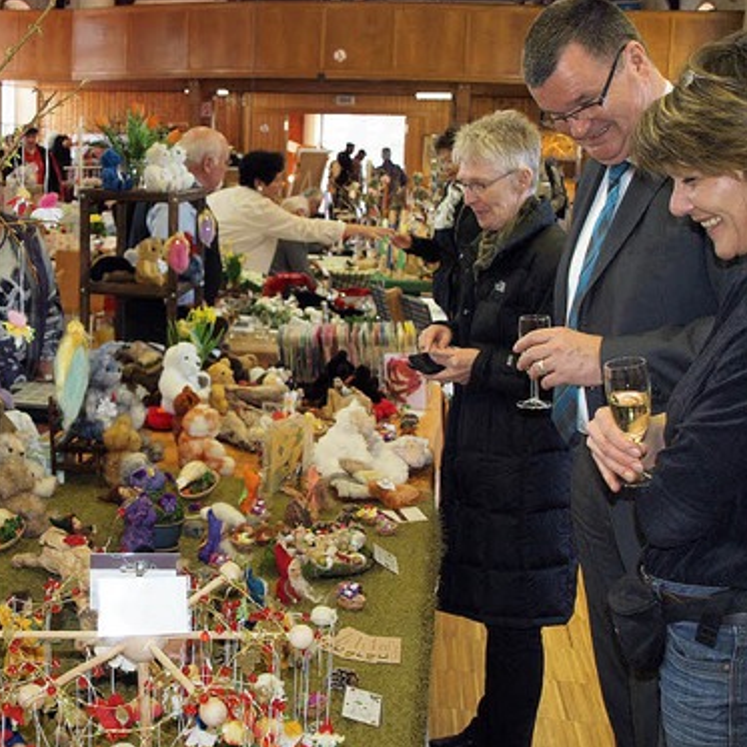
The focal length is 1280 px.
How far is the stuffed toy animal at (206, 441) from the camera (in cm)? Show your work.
Edges: (198, 403), (224, 476)
Real size ~ 18.5 cm
Apparent size = sqrt((224 - 198)**2 + (476 - 403)**2) = 77 px
Distance = focal length * real size / apparent size = 1280 * 18.5 / 77 = 307.5 cm
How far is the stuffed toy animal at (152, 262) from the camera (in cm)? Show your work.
Edges: (150, 238), (150, 283)
Real size ~ 13.5 cm
Apparent size = 283 - 238 = 45 px
Distance = focal length * real size / apparent size = 1280 * 13.5 / 45 = 384.0 cm
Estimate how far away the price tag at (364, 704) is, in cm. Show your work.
Edges: (341, 706), (381, 706)
Real size ~ 5.8 cm
Apparent size = 381 - 341 = 40 px
Distance = focal length * real size / apparent size = 1280 * 5.8 / 40 = 185.6 cm
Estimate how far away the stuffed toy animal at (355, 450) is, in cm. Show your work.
Edges: (342, 407), (409, 502)
Real size ~ 27.1 cm
Apparent size = sqrt((409 - 342)**2 + (502 - 407)**2) = 116 px
Distance = focal length * real size / apparent size = 1280 * 27.1 / 116 = 299.0 cm
